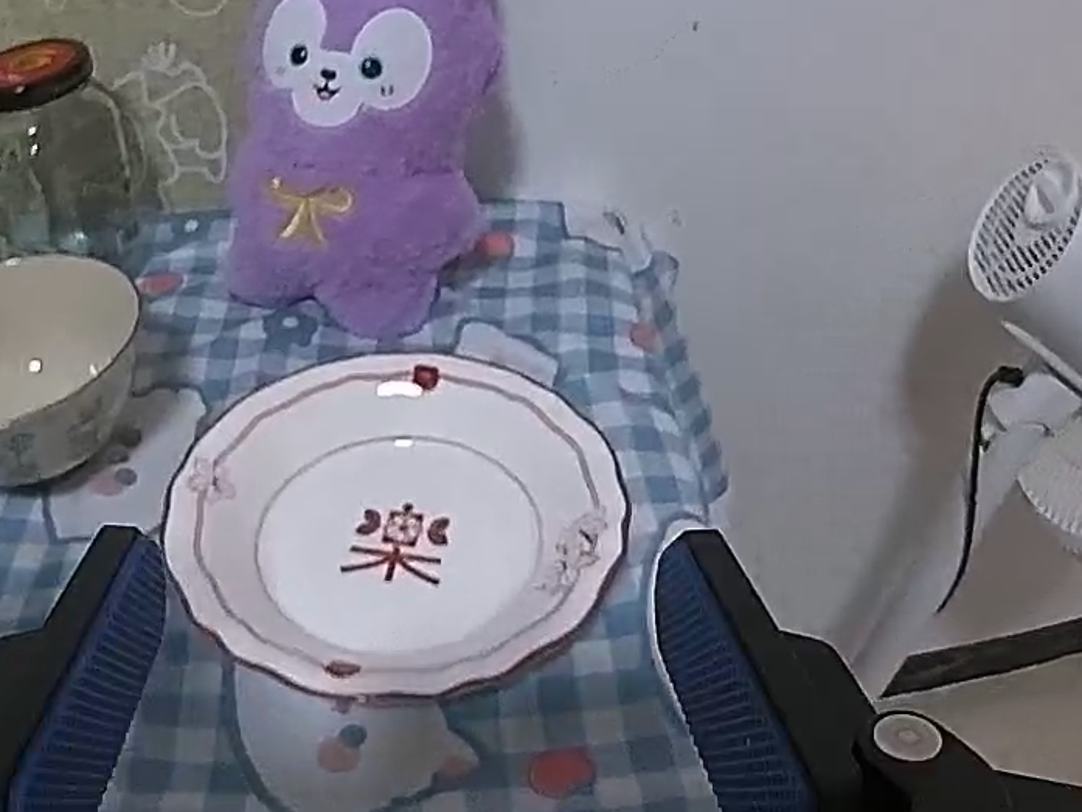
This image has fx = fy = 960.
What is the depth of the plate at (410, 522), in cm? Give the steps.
Actual size ≈ 17.3 cm
Opposite edges: (166, 526), (624, 526)
Size in pixels = 624 − 166 = 458 px
Depth = focal length × actual size ÷ size in pixels = 960 × 17.3 ÷ 458 = 36.3 cm
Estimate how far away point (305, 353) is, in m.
0.479
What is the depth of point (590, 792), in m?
0.283
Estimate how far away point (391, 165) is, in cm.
45.4
